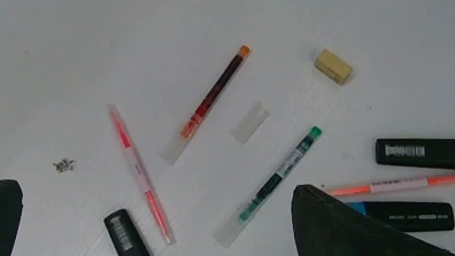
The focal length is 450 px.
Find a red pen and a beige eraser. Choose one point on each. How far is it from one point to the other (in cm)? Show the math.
Red pen: at (120, 128), depth ≈ 45.5 cm
Beige eraser: at (329, 62), depth ≈ 41.8 cm
Offset in the image plane ≈ 20.8 cm
Depth offset = 45.5 - 41.8 = 3.7 cm
Total distance = sqrt(offset in the image plane^2 + depth offset^2) = sqrt(20.8^2 + 3.7^2) = 21.1 cm
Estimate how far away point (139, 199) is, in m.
0.435
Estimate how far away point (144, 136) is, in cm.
45.1
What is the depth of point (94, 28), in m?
0.493
